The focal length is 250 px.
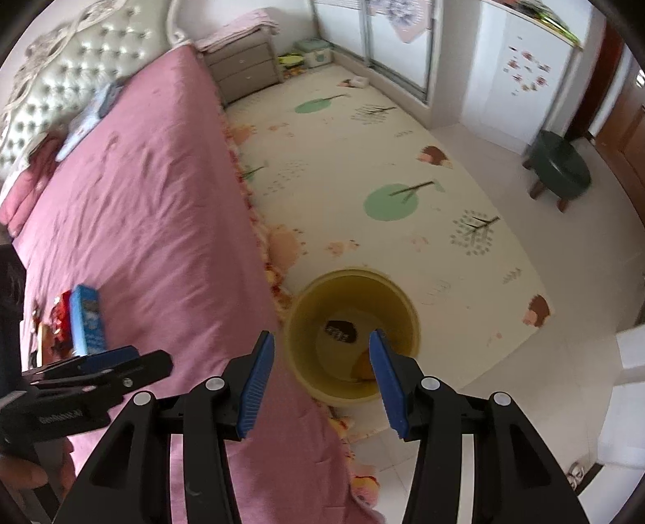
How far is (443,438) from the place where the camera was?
51 mm

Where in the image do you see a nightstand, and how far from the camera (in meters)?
(244, 69), 1.167 meters

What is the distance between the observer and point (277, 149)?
1079 mm

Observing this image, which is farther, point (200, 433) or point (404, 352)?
point (404, 352)

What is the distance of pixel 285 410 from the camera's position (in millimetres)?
295

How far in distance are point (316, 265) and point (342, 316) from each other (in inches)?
7.68

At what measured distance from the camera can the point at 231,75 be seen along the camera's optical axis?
1.164 m

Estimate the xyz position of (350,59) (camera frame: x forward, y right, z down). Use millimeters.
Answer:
(1222, 177, -1286)

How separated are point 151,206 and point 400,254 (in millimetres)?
718

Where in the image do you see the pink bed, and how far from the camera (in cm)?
(137,193), 39.6 cm

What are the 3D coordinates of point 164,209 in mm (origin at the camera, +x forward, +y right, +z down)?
(366, -269, -93)

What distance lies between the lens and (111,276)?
1.086 feet

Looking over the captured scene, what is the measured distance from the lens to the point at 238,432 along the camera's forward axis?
0.203ft

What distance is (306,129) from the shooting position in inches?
43.61

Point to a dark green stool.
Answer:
(562, 168)

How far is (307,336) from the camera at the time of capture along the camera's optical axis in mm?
661

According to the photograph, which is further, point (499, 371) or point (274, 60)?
point (274, 60)

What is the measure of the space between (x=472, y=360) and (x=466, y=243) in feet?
1.305

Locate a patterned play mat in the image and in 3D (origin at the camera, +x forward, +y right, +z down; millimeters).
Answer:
(364, 160), at (982, 173, -421)

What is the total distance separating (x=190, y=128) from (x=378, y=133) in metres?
0.837

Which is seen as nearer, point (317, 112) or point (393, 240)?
point (393, 240)
